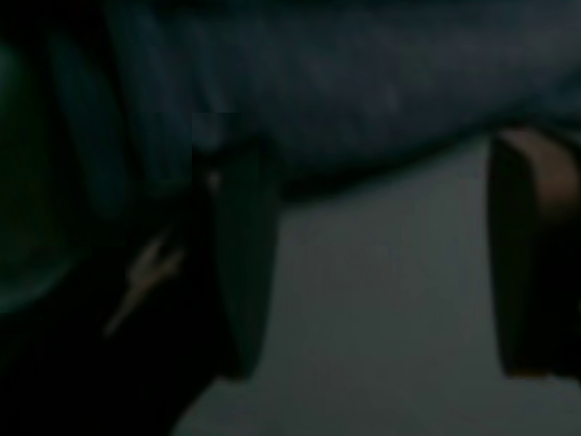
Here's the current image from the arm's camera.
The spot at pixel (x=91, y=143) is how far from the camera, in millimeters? approximately 235 millimeters
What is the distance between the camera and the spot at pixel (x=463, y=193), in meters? approximately 0.241 meters
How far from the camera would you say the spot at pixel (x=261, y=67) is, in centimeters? approximately 24.9 centimeters
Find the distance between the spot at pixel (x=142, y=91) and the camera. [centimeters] approximately 24.2 centimeters
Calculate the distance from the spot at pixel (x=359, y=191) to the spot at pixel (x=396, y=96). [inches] approximately 1.9 inches
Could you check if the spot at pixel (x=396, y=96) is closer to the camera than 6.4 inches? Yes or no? no
